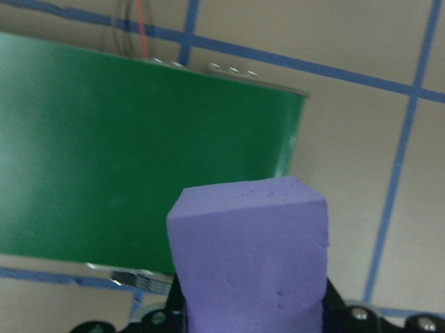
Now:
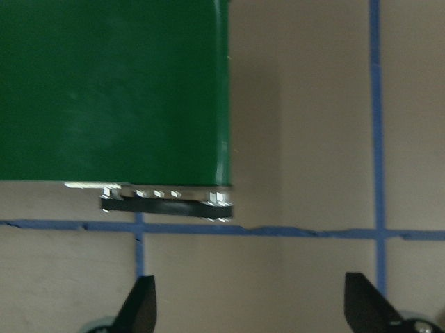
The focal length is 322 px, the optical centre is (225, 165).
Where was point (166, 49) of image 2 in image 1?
[231, 135]
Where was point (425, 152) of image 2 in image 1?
[422, 244]
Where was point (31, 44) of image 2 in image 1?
[67, 94]
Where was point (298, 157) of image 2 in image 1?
hidden
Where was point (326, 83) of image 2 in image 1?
[355, 169]
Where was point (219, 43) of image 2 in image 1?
[286, 138]
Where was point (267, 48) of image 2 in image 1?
[308, 124]
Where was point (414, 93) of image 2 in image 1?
[425, 190]
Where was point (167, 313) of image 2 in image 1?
out of view
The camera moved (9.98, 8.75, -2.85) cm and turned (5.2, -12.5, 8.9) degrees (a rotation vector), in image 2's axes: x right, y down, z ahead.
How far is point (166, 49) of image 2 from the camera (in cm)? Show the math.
Match in image 1: (231, 135)
Lens distortion: small
Corrected for the turn = (231, 135) rotated by (-5.2, 12.5, -8.9) degrees = (300, 158)
Parallax in x = 300 - 166 = 134 px
Pixels from centre = 300 - 225 = 75 px
Depth = (focal length · move right - pixels from centre · move ahead) / parallax = (322 · 9.98 - 75 · (-2.85)) / 134 = (3213.56 - (-213.75)) / 134 = 3427.31 / 134 = 25.6 cm
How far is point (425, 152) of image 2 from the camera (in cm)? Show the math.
Match in image 1: (422, 244)
Lens distortion: small
Corrected for the turn = (422, 244) rotated by (-5.2, 12.5, -8.9) degrees = (558, 249)
Parallax in x = 558 - 425 = 133 px
Pixels from centre = 558 - 225 = 333 px
Depth = (focal length · move right - pixels from centre · move ahead) / parallax = (322 · 9.98 - 333 · (-2.85)) / 133 = (3213.56 - (-949.05)) / 133 = 4162.61 / 133 = 31.3 cm
